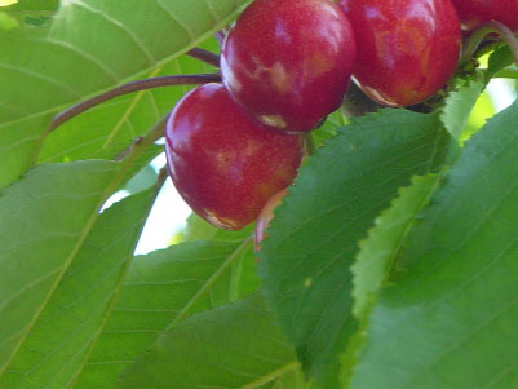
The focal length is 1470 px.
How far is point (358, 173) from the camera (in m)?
0.220
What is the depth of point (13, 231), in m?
0.234
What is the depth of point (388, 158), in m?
0.223
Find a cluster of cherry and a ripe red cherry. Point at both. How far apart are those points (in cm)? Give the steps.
Cluster of cherry: pixel (344, 47), depth ≈ 22.7 cm
Ripe red cherry: pixel (226, 158), depth ≈ 24.1 cm
Offset across the image ≈ 2.7 cm
Depth offset = 24.1 − 22.7 = 1.4 cm
Total distance = √(offset across the image² + depth offset²) = √(2.7² + 1.4²) = 3.0 cm
